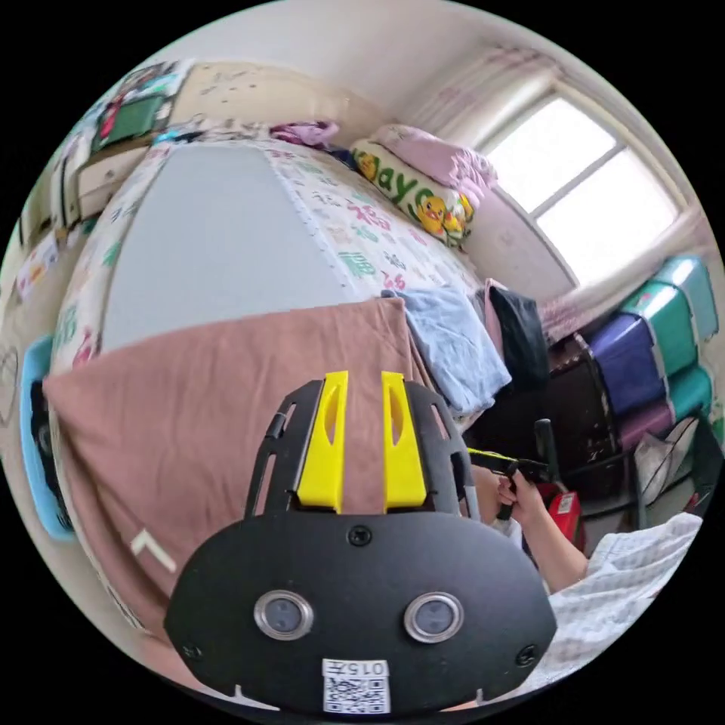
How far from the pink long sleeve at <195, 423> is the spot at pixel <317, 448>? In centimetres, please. The 3D distance between the spot at pixel <317, 448> and the pink long sleeve at <195, 423> comes to 18.7 cm.
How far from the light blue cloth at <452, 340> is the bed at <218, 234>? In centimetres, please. The 3D distance between the bed at <218, 234> and the light blue cloth at <452, 340> comes to 53.9 cm.
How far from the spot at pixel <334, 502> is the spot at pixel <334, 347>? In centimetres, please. The 3D distance between the spot at pixel <334, 347> and the spot at pixel <334, 502> comes to 26.9 cm.
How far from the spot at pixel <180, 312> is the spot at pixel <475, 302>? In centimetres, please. The 3D distance between the spot at pixel <475, 302> and the spot at pixel <180, 312> comes to 79.8 cm.
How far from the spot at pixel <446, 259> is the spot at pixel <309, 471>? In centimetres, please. The 3D distance between the spot at pixel <309, 471> and the spot at pixel <446, 259> comes to 114.2 cm.
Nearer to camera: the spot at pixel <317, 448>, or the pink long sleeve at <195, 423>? Comparing the spot at pixel <317, 448> with the pink long sleeve at <195, 423>, the nearer to the camera is the spot at pixel <317, 448>.
